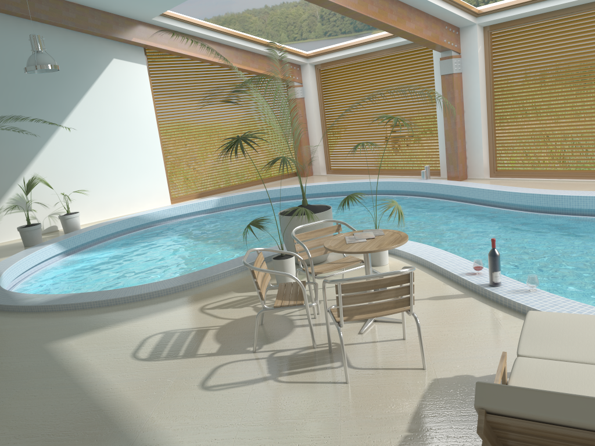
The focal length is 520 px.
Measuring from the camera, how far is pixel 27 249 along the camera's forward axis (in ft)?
29.2

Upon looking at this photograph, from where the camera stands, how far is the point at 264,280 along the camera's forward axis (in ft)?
14.1

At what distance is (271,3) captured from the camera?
60.8 feet

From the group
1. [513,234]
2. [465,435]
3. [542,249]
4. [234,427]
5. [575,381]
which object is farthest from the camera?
[513,234]

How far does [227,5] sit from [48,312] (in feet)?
51.2

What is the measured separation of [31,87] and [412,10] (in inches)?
297

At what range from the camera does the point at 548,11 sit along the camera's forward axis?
360 inches

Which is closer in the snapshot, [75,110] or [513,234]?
[513,234]

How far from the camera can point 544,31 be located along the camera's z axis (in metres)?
9.52

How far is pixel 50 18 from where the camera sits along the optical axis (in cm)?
1010

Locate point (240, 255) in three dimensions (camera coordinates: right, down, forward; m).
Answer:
(-0.89, 0.51, 8.10)

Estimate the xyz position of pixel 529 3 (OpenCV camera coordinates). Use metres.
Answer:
(4.09, -3.89, 9.11)

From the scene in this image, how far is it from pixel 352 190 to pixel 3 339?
27.4 feet

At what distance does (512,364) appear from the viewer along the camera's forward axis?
345cm

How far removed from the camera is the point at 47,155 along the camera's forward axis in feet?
34.7

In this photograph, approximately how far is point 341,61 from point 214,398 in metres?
11.2

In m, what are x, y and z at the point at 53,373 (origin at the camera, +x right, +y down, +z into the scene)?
(-1.97, 1.22, 4.17)

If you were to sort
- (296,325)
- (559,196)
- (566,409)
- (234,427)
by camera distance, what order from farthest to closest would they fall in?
(559,196), (296,325), (234,427), (566,409)

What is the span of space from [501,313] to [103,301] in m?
4.05

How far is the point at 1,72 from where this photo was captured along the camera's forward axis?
32.6 ft

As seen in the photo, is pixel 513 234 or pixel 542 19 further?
pixel 542 19

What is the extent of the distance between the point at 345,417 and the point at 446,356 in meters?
0.99
